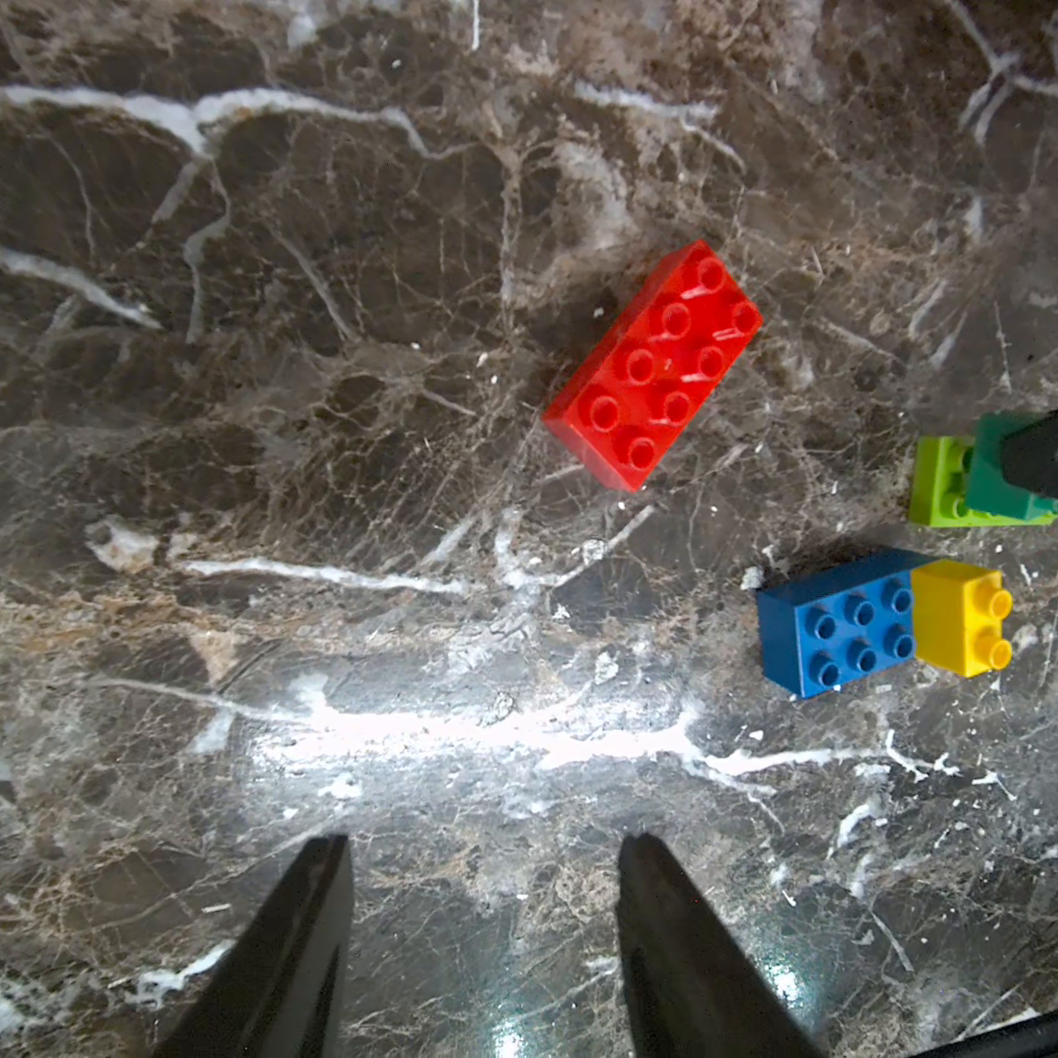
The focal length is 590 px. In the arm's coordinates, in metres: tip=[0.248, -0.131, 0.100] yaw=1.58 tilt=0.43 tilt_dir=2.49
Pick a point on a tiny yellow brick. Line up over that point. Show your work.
Tiny yellow brick: pixel (961, 614)
Where the gripper would land: (402, 662)
Offset right in the picture ~ 0.177 m
Offset up in the picture ~ 0.009 m
Picture right, in the arm's axes = (cos(yaw), sin(yaw)) = (cos(1.58), sin(1.58)) = (-0.009, 1.000)
Picture up, in the arm's axes = (-sin(yaw), cos(yaw)) = (-1.000, -0.009)
Move = offset right * picture right + offset up * picture up = 0.177 * (-0.009, 1.000) + 0.009 * (-1.000, -0.009) = (-0.011, 0.177) m
Goal = tip + move = (0.248, -0.131) + (-0.011, 0.177) = (0.237, 0.046) m
Distance to move = sqrt((-0.011)**2 + 0.177**2) = 0.177 m
Lined up to begin with (within 0.02 m)? 0.177 >= 0.02, so no
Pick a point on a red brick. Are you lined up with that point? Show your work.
Red brick: pixel (651, 367)
Where the gripper would land: (402, 662)
Offset right in the picture ~ 0.068 m
Offset up in the picture ~ 0.082 m
Picture right, in the arm's axes = (cos(yaw), sin(yaw)) = (cos(1.58), sin(1.58)) = (-0.009, 1.000)
Picture up, in the arm's axes = (-sin(yaw), cos(yaw)) = (-1.000, -0.009)
Move = offset right * picture right + offset up * picture up = 0.068 * (-0.009, 1.000) + 0.082 * (-1.000, -0.009) = (-0.083, 0.067) m
Goal = tip + move = (0.248, -0.131) + (-0.083, 0.067) = (0.165, -0.064) m
Distance to move = sqrt((-0.083)**2 + 0.067**2) = 0.107 m
Lined up (within 0.02 m)? 0.107 >= 0.02, so no
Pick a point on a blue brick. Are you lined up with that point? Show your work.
Blue brick: pixel (834, 623)
Where the gripper would land: (402, 662)
Offset right in the picture ~ 0.142 m
Offset up in the picture ~ 0.006 m
Picture right, in the arm's axes = (cos(yaw), sin(yaw)) = (cos(1.58), sin(1.58)) = (-0.009, 1.000)
Picture up, in the arm's axes = (-sin(yaw), cos(yaw)) = (-1.000, -0.009)
Move = offset right * picture right + offset up * picture up = 0.142 * (-0.009, 1.000) + 0.006 * (-1.000, -0.009) = (-0.007, 0.142) m
Goal = tip + move = (0.248, -0.131) + (-0.007, 0.142) = (0.241, 0.011) m
Distance to move = sqrt((-0.007)**2 + 0.142**2) = 0.142 m
Lined up (within 0.02 m)? 0.142 >= 0.02, so no
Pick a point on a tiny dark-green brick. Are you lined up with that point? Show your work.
Tiny dark-green brick: pixel (987, 467)
Where the gripper would land: (402, 662)
Offset right in the picture ~ 0.199 m
Offset up in the picture ~ 0.054 m
Picture right, in the arm's axes = (cos(yaw), sin(yaw)) = (cos(1.58), sin(1.58)) = (-0.009, 1.000)
Picture up, in the arm's axes = (-sin(yaw), cos(yaw)) = (-1.000, -0.009)
Move = offset right * picture right + offset up * picture up = 0.199 * (-0.009, 1.000) + 0.054 * (-1.000, -0.009) = (-0.056, 0.199) m
Goal = tip + move = (0.248, -0.131) + (-0.056, 0.199) = (0.192, 0.068) m
Distance to move = sqrt((-0.056)**2 + 0.199**2) = 0.207 m
Lined up (within 0.02 m)? 0.207 >= 0.02, so no
